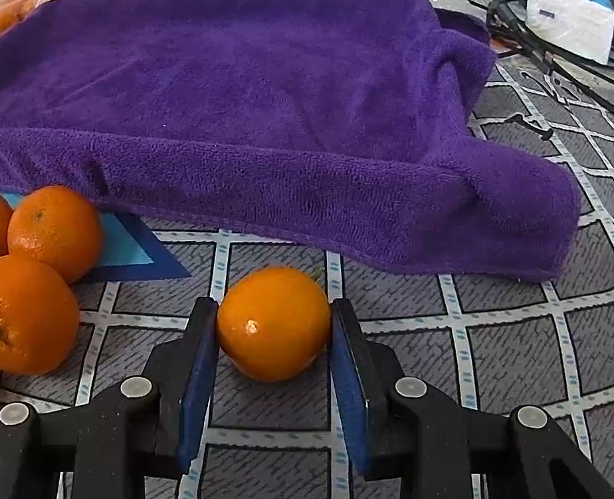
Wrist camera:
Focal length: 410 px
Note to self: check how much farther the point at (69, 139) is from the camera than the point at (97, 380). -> 20mm
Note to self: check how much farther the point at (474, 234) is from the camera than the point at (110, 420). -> 74mm
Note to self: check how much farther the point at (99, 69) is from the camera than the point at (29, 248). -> 115mm
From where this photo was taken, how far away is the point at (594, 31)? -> 258mm
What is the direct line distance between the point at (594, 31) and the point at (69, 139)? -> 402mm
